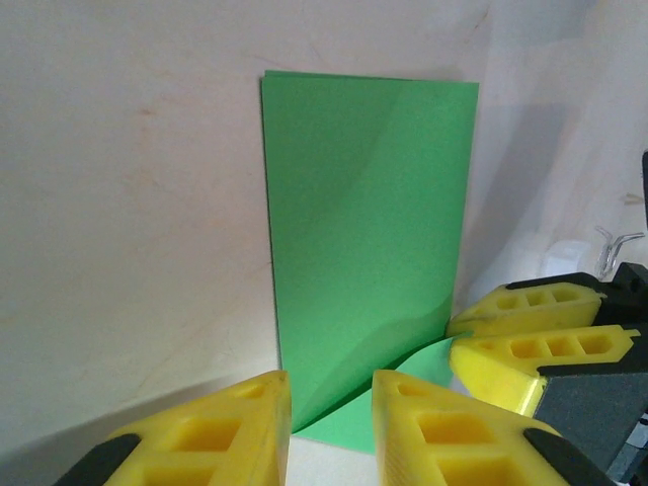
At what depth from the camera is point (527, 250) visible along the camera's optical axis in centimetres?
26.7

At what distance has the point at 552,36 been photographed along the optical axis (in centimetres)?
21.4

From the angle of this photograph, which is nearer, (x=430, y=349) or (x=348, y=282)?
(x=348, y=282)

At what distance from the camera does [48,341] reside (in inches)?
2.72

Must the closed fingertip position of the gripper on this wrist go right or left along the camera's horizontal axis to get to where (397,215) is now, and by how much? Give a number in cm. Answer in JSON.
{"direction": "right", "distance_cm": 2.4}

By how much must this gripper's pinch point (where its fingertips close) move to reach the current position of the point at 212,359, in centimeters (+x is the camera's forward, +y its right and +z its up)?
(0.2, -2.9, 0.6)

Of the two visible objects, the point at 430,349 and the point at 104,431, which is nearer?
the point at 104,431

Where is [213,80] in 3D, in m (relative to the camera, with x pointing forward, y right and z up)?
(0.081, -0.023, 0.033)

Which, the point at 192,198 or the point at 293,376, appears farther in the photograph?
the point at 293,376

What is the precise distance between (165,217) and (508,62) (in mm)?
173

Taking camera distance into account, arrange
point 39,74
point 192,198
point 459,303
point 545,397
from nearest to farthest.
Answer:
point 39,74
point 192,198
point 545,397
point 459,303

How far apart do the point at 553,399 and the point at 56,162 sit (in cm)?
16.1

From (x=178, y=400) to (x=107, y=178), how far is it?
5.2cm

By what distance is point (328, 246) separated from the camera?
0.12 meters

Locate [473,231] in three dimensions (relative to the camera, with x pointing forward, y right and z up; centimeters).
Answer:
(19.4, 7.3, 0.5)

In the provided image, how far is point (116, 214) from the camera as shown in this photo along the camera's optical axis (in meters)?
0.07

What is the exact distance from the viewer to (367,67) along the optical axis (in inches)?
4.44

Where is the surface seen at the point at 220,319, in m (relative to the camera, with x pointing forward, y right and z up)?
(0.095, -0.025, -0.018)

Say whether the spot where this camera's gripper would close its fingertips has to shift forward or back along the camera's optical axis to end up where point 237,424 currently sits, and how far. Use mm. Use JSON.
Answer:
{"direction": "back", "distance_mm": 23}

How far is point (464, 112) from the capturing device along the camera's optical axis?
15.8cm

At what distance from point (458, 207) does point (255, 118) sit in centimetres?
11.1

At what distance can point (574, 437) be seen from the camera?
14.5 centimetres

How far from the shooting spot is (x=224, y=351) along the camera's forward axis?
0.10 m

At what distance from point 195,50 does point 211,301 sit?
53mm

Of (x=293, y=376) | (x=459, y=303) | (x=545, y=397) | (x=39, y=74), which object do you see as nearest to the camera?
(x=39, y=74)

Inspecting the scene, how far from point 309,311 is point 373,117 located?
61 millimetres

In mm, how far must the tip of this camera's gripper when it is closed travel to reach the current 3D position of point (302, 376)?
30
